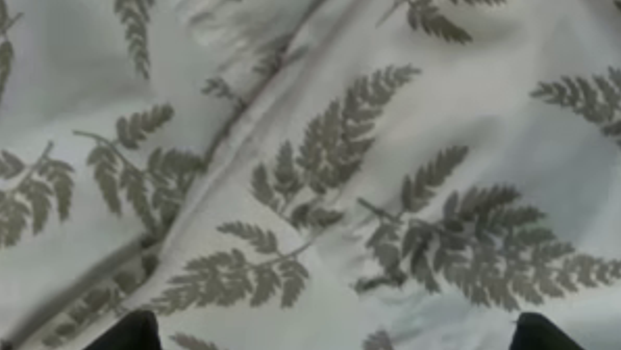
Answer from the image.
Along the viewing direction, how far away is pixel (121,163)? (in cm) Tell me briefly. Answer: Pixel (121,163) lies at roughly 26.3 centimetres from the camera.
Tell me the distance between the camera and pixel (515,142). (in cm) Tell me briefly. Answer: The image puts pixel (515,142) at a depth of 22.0 centimetres.
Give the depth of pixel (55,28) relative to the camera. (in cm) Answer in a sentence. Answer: The estimated depth of pixel (55,28) from the camera is 25.7 centimetres.
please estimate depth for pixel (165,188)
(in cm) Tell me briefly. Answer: Measured from the camera, pixel (165,188) is 26.1 centimetres away.
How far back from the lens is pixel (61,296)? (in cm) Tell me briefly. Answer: The image puts pixel (61,296) at a depth of 28.5 centimetres.
